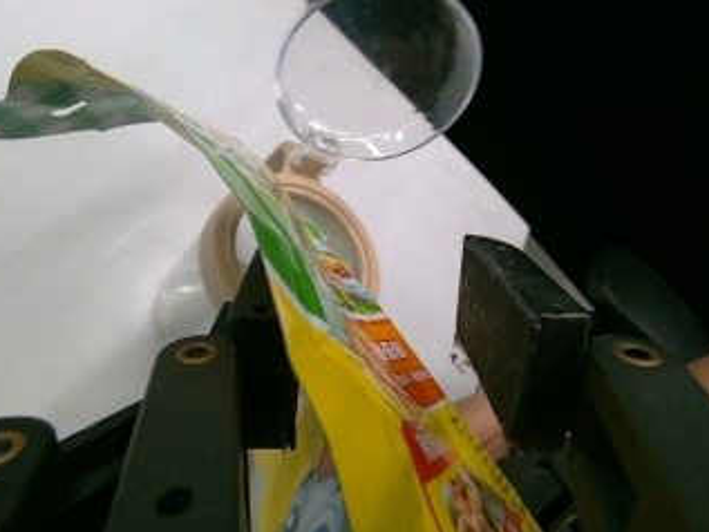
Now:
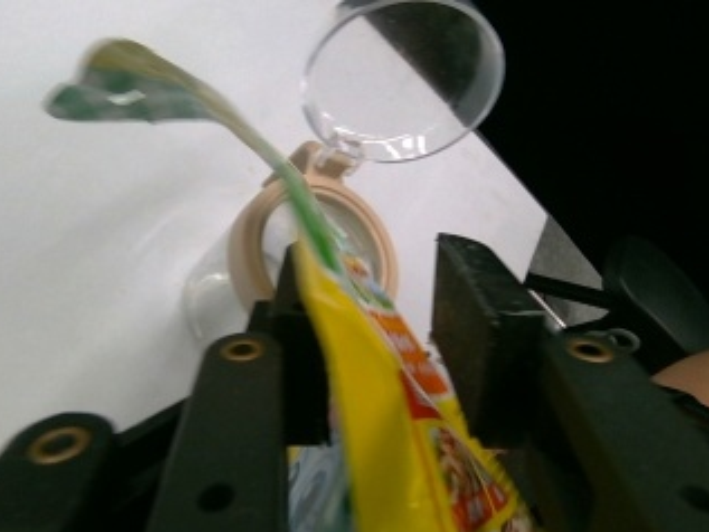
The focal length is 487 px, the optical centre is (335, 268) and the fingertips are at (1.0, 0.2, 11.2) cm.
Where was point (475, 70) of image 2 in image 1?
[452, 63]
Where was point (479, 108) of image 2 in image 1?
[459, 101]
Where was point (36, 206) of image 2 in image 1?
out of view
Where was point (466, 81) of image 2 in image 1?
[443, 75]
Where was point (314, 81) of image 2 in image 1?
[286, 75]
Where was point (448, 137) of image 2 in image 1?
[428, 132]
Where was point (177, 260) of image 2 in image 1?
[149, 268]
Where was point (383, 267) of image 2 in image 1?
[364, 269]
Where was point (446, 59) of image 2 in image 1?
[422, 53]
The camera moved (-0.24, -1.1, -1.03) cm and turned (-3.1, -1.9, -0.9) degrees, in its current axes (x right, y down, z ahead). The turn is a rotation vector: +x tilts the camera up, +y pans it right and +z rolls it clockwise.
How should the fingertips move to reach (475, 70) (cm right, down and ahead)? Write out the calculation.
Same point in image 1: (452, 63)
Lens distortion: small
Corrected for the turn = (452, 63) rotated by (3.1, 1.9, 0.9) degrees = (476, 31)
Shift in y = 31 - 70 = -39 px
Pixels from centre = 31 - 268 = -237 px
Depth = (focal length * move down - pixels from centre * move ahead) / shift = (487 * (-1.1) - (-237) * (-1.03)) / (-39) = (-535.7 - 244.11) / (-39) = -779.81 / (-39) = 20.0 cm
Right of the camera = (x - centre x) * depth / focal length = (475 - 335) * 20.0 / 487 = 5.7 cm
Down from the camera = (y - centre y) * depth / focal length = (70 - 268) * 20.0 / 487 = -8.1 cm
From the fingertips = (right, down, depth) - fingertips = (5.7, -8.1, 20.0) - (1.0, 0.2, 11.2) = (4.7, -8.3, 8.8) cm
Between the fingers? no
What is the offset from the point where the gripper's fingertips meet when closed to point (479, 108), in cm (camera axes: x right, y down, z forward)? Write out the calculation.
Same point in image 1: (459, 101)
Lens distortion: small
Corrected for the turn = (459, 101) rotated by (3.1, 1.9, 0.9) degrees = (482, 71)
Shift in y = 71 - 108 = -37 px
Pixels from centre = 71 - 268 = -197 px
Depth = (focal length * move down - pixels from centre * move ahead) / shift = (487 * (-1.1) - (-197) * (-1.03)) / (-37) = (-535.7 - 202.91) / (-37) = -738.61 / (-37) = 20.0 cm
Right of the camera = (x - centre x) * depth / focal length = (479 - 335) * 20.0 / 487 = 5.9 cm
Down from the camera = (y - centre y) * depth / focal length = (108 - 268) * 20.0 / 487 = -6.6 cm
From the fingertips = (right, down, depth) - fingertips = (5.9, -6.6, 20.0) - (1.0, 0.2, 11.2) = (4.9, -6.8, 8.8) cm
Between the fingers? no
